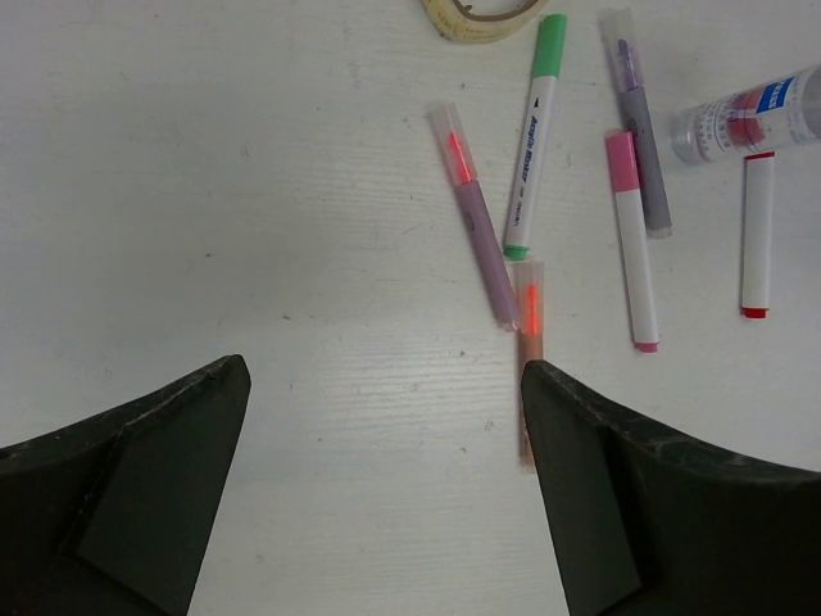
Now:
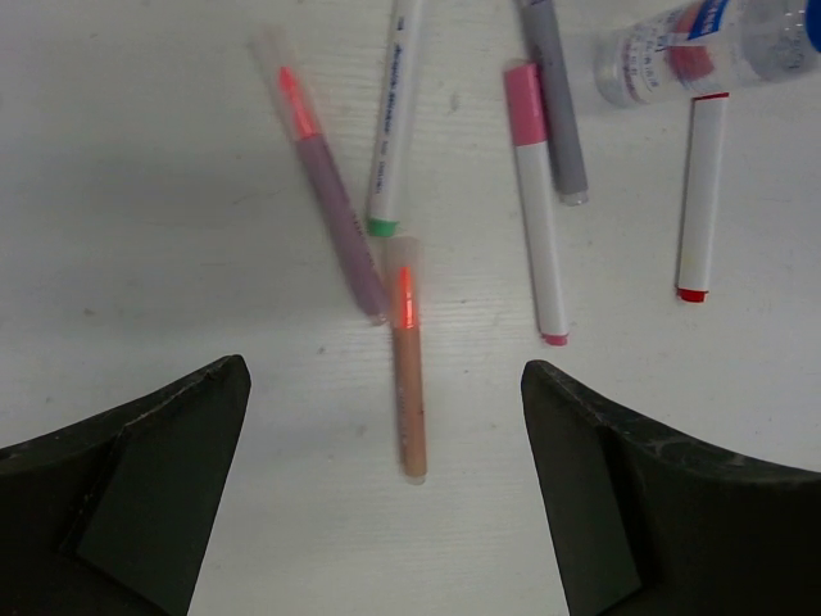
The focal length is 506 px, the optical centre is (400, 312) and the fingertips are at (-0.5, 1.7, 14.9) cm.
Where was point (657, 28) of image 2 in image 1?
[727, 106]
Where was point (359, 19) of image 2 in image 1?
[504, 99]
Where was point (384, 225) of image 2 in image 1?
[520, 250]
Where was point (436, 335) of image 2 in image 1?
[553, 343]
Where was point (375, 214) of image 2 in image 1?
[512, 242]
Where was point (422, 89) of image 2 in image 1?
[548, 149]
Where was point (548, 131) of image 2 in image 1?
[640, 181]
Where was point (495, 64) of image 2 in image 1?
[599, 133]
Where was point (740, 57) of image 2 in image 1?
[802, 123]
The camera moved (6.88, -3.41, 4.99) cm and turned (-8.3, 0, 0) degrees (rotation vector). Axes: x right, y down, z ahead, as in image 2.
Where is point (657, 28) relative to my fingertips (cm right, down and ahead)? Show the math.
Same point in image 1: (727, 106)
Lens distortion: small
Without the rotation = (727, 106) rotated by (8.3, 0, 0) degrees = (751, 15)
Disparity in x = 751 − 657 = 94 px
Pixels from centre = 751 − 400 = 351 px
Depth = (focal length × move right − pixels from centre × move ahead) / disparity = (506 × 6.88 − 351 × 4.99) / 94 = (3481.28 − 1751.49) / 94 = 1729.79 / 94 = 18.4 cm
Right of the camera ≈ 9.5 cm
Down from the camera ≈ -10.5 cm
From the fingertips = (right, down, depth) − fingertips = (9.5, -10.5, 18.4) − (-0.5, 1.7, 14.9) = (10.0, -12.2, 3.5) cm
Would the fingertips close on that exact spot? no
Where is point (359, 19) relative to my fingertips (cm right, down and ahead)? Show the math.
Same point in image 1: (504, 99)
Lens distortion: small
Without the rotation = (504, 99) rotated by (8.3, 0, 0) degrees = (512, 6)
Disparity in x = 512 − 359 = 153 px
Pixels from centre = 512 − 400 = 112 px
Depth = (focal length × move right − pixels from centre × move ahead) / disparity = (506 × 6.88 − 112 × 4.99) / 153 = (3481.28 − 558.88) / 153 = 2922.4 / 153 = 19.1 cm
Right of the camera = (x − centre x) × depth / focal length = (359 − 400) × 19.1 / 506 = -1.5 cm
Down from the camera = (y − centre y) × depth / focal length = (19 − 312) × 19.1 / 506 = -11.1 cm
From the fingertips = (right, down, depth) − fingertips = (-1.5, -11.1, 19.1) − (-0.5, 1.7, 14.9) = (-1.0, -12.8, 4.2) cm
Would the fingertips close on that exact spot? no
